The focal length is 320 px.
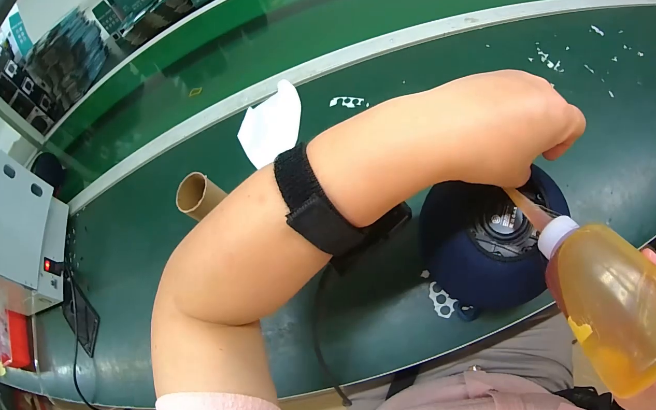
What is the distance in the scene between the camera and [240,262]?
0.17 metres

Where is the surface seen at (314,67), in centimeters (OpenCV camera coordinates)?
(-2.7, -20.7, 45.6)

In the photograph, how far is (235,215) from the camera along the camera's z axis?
0.17 m

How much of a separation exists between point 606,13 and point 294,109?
62.0cm

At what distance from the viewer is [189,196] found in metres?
0.32

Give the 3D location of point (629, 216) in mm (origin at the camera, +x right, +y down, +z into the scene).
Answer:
(335, 19, 240)

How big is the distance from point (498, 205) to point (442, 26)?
34.9cm

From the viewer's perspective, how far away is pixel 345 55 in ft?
1.47

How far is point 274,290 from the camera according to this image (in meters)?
0.18

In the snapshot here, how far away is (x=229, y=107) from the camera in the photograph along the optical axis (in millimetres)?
467

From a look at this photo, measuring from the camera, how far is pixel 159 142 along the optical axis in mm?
510

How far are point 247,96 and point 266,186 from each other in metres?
0.36

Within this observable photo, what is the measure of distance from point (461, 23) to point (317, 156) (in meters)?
0.42

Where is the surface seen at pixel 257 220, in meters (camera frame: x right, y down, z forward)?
(-0.037, 0.008, 0.164)

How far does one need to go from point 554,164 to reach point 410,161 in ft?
0.87

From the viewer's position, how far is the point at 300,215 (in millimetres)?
152

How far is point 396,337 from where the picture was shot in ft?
0.96
